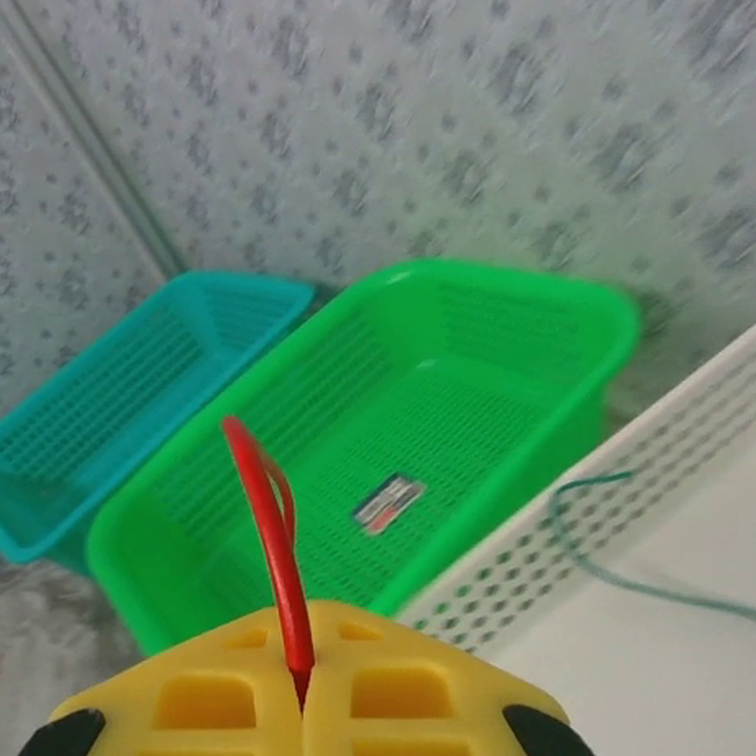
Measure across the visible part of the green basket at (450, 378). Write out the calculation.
True span ≈ 37.3 cm
Opposite edges: (140, 642), (573, 281)
Span in pixels = sqrt((573 - 140)^2 + (642 - 281)^2) = 564 px
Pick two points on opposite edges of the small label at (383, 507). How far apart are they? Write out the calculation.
True span ≈ 5.2 cm
Opposite edges: (365, 526), (411, 479)
Span in pixels = sqrt((411 - 365)^2 + (526 - 479)^2) = 66 px
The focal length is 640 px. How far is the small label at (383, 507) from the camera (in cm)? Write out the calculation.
Depth = focal length * true span / span in pixels = 640 * 5.2 / 66 = 50.4 cm
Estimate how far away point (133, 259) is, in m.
0.80
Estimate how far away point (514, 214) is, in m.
0.49
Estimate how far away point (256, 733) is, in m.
0.06
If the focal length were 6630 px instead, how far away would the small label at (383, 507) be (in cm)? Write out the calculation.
Depth = focal length * true span / span in pixels = 6630 * 5.2 / 66 = 522.4 cm
